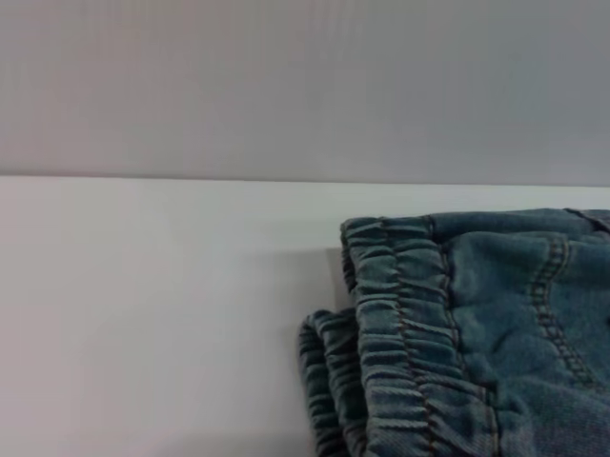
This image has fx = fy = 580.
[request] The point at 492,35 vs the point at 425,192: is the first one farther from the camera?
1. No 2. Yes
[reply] 1.
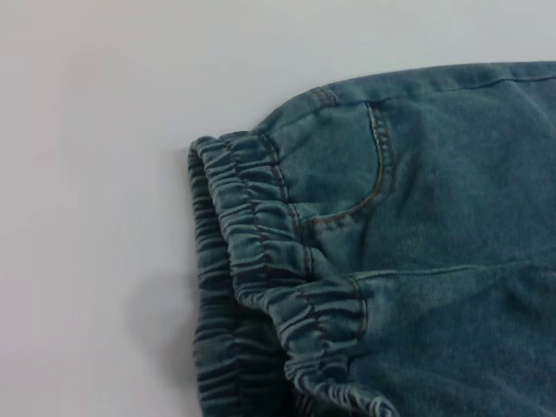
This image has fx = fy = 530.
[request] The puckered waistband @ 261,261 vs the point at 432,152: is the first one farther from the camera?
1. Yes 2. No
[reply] 2.
